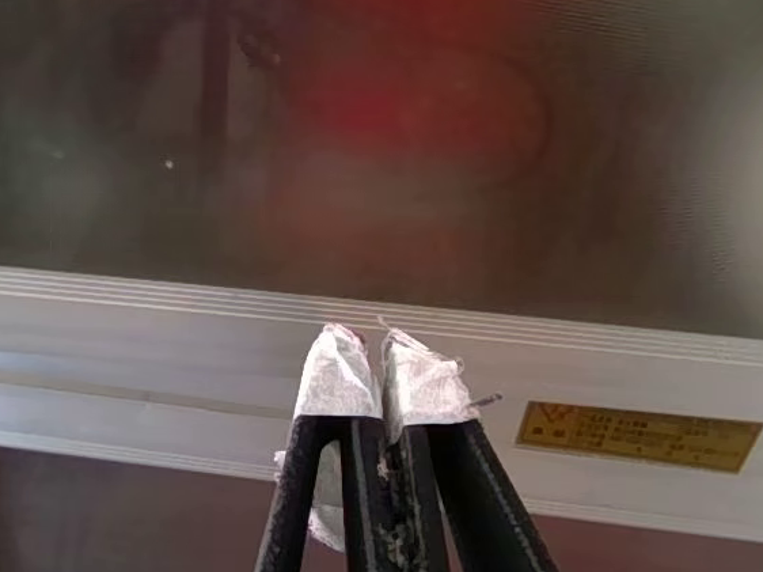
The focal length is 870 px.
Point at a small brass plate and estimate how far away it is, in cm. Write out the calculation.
Position in the image: (640, 435)
Opposite edges: (519, 425), (753, 448)
Size in pixels = sqrt((753 - 519)^2 + (448 - 425)^2) = 235 px
Real size: about 8.9 cm
Distance from the camera = focal length * real size / size in pixels = 870 * 8.9 / 235 = 32.9 cm
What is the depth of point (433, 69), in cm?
27.6
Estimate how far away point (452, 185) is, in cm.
29.8
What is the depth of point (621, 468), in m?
0.336
